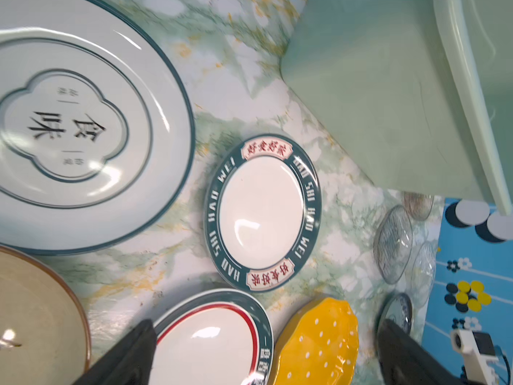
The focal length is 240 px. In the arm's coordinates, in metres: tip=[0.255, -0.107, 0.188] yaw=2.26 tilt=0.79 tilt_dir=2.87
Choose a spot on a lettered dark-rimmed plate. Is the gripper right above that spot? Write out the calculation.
Lettered dark-rimmed plate: at (263, 194)
Where the gripper would land: (142, 244)
Offset right in the picture ≈ 0.145 m
Offset up in the picture ≈ 0.039 m
Picture right, in the arm's axes = (cos(yaw), sin(yaw)) = (cos(2.26), sin(2.26)) = (-0.636, 0.772)
Picture up, in the arm's axes = (-sin(yaw), cos(yaw)) = (-0.772, -0.636)
Move = offset right * picture right + offset up * picture up = 0.145 * (-0.636, 0.772) + 0.039 * (-0.772, -0.636) = (-0.122, 0.087) m
Goal = tip + move = (0.255, -0.107) + (-0.122, 0.087) = (0.133, -0.020) m
Length of the move = sqrt((-0.122)^2 + 0.087^2) = 0.150 m
Lined up (within 0.02 m)? 0.150 >= 0.02, so no
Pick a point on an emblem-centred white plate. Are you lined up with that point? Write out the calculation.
Emblem-centred white plate: at (47, 153)
Where the gripper would land: (142, 244)
Offset right in the picture ≈ -0.065 m
Offset up in the picture ≈ 0.075 m
Picture right, in the arm's axes = (cos(yaw), sin(yaw)) = (cos(2.26), sin(2.26)) = (-0.636, 0.772)
Picture up, in the arm's axes = (-sin(yaw), cos(yaw)) = (-0.772, -0.636)
Move = offset right * picture right + offset up * picture up = -0.065 * (-0.636, 0.772) + 0.075 * (-0.772, -0.636) = (-0.017, -0.098) m
Goal = tip + move = (0.255, -0.107) + (-0.017, -0.098) = (0.238, -0.205) m
Length of the move = sqrt((-0.017)^2 + (-0.098)^2) = 0.099 m
Lined up (within 0.02 m)? 0.099 >= 0.02, so no
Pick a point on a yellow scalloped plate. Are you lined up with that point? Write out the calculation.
Yellow scalloped plate: at (311, 374)
Where the gripper would land: (142, 244)
Offset right in the picture ≈ 0.238 m
Offset up in the picture ≈ -0.231 m
Picture right, in the arm's axes = (cos(yaw), sin(yaw)) = (cos(2.26), sin(2.26)) = (-0.636, 0.772)
Picture up, in the arm's axes = (-sin(yaw), cos(yaw)) = (-0.772, -0.636)
Move = offset right * picture right + offset up * picture up = 0.238 * (-0.636, 0.772) + (-0.231) * (-0.772, -0.636) = (0.027, 0.331) m
Goal = tip + move = (0.255, -0.107) + (0.027, 0.331) = (0.282, 0.224) m
Length of the move = sqrt(0.027^2 + 0.331^2) = 0.332 m
Lined up (within 0.02 m)? 0.332 >= 0.02, so no
